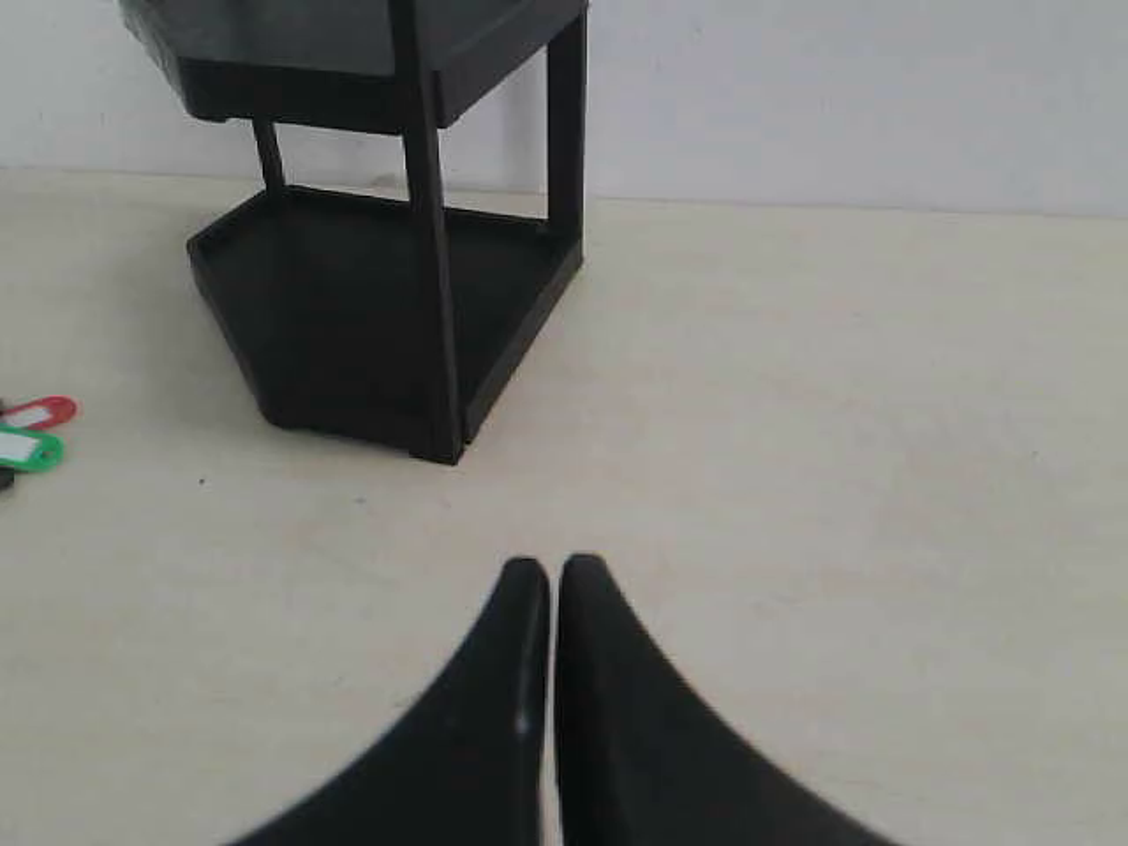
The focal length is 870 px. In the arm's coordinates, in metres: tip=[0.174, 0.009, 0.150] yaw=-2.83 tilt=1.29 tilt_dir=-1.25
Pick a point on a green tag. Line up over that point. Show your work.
Green tag: pixel (30, 441)
Going straight down, the gripper lands: below the image
Error right in the image ≈ -0.253 m
Error up in the image ≈ 0.242 m
Image right, in the arm's axes = (cos(yaw), sin(yaw)) = (cos(-2.83), sin(-2.83)) = (-0.952, -0.307)
Image up, in the arm's axes = (-sin(yaw), cos(yaw)) = (0.307, -0.952)
Move = error right × image right + error up × image up = -0.253 × (-0.952, -0.307) + 0.242 × (0.307, -0.952) = (0.315, -0.153) m
Target = tip + move = (0.174, 0.009) + (0.315, -0.153) = (0.489, -0.144) m
Distance to move = √(0.315² + (-0.153)²) = 0.350 m
Lined up before moving (within 0.02 m)? 0.350 ≥ 0.02, so no
